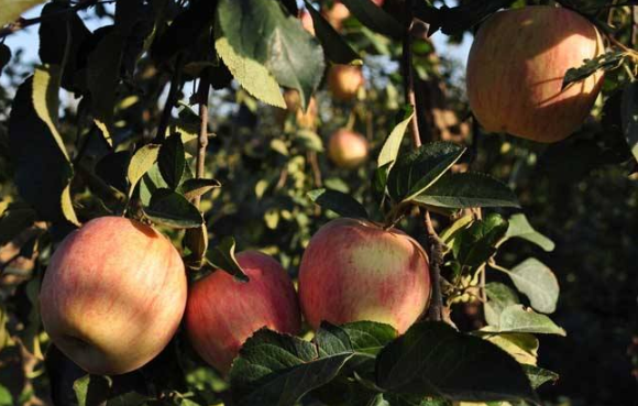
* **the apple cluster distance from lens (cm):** 61.8
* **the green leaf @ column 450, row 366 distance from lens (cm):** 50.2
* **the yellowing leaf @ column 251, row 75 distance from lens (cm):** 57.5
